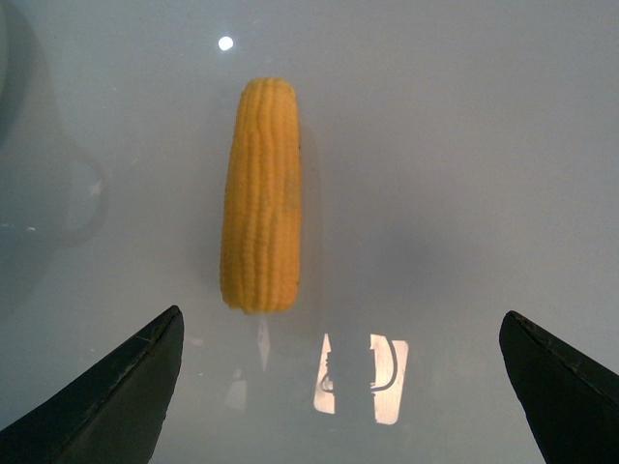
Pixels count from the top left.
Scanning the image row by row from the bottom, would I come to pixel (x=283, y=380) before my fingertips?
Yes.
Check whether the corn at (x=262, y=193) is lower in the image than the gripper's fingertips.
No.
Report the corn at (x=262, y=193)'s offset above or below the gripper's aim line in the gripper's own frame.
For the arm to point straight at the corn at (x=262, y=193), its up/down shift in the gripper's frame is 24 millimetres down.
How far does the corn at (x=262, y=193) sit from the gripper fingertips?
Measured from the fingertips, the corn at (x=262, y=193) is 144 millimetres away.
